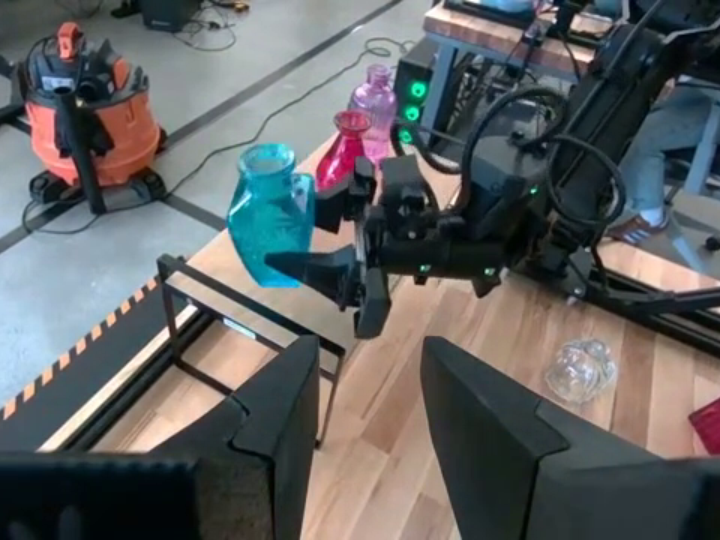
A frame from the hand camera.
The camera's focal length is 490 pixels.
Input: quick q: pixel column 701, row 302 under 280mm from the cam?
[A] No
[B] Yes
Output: A
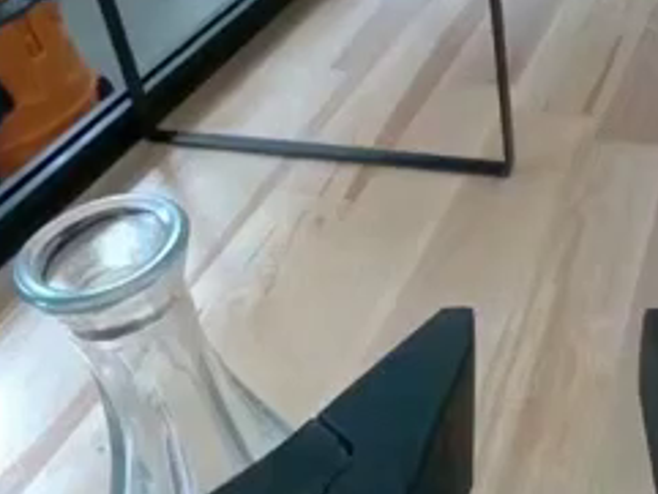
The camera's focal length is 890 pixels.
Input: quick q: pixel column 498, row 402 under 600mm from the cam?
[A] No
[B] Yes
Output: B
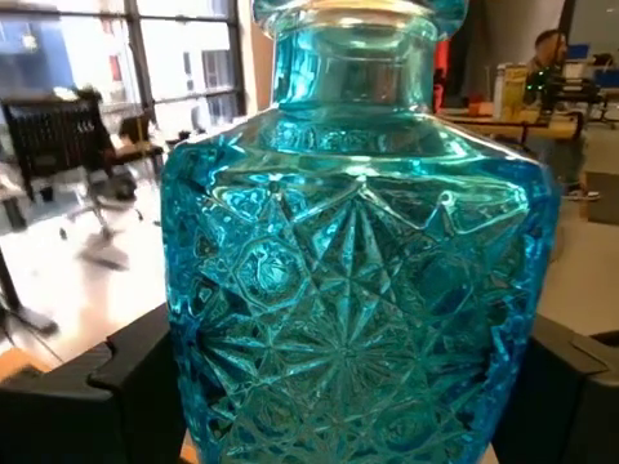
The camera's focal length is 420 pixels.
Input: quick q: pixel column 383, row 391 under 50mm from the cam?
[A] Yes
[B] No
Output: B
